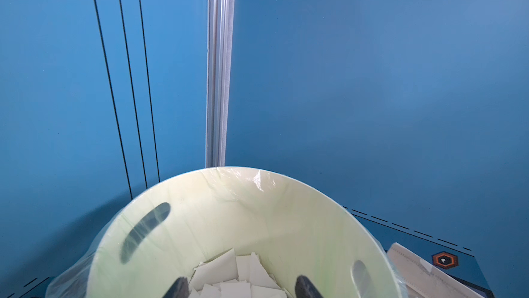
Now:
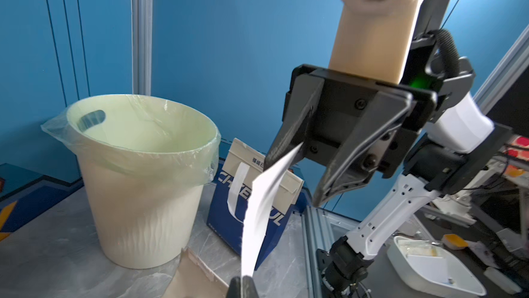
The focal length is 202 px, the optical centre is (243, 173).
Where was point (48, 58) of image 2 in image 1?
[105, 125]
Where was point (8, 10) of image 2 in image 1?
[48, 72]
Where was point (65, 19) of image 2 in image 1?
[128, 70]
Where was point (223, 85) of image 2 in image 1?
[329, 126]
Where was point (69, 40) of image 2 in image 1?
[133, 96]
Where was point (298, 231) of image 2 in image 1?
out of view
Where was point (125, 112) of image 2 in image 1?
[198, 194]
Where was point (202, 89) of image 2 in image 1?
[296, 132]
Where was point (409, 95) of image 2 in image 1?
out of view
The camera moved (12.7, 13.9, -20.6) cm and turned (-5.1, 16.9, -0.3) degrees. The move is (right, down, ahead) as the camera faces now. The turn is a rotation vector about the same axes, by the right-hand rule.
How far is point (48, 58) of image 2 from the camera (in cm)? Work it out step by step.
In image 1: (105, 125)
Lens distortion: small, but non-square pixels can throw off triangulation
Depth by eye ≈ 44.2 cm
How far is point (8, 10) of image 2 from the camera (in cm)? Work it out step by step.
In image 1: (48, 72)
Lens distortion: small, but non-square pixels can throw off triangulation
Depth by eye ≈ 35.9 cm
